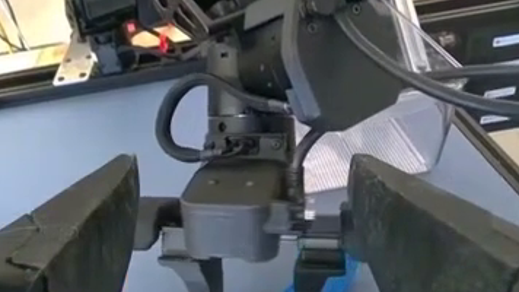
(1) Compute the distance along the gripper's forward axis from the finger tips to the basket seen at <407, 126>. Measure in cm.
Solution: approximately 25.2 cm
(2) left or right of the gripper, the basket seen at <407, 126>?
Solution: right
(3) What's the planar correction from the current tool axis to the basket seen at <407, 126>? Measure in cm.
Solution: 15.5 cm right and 10.0 cm down
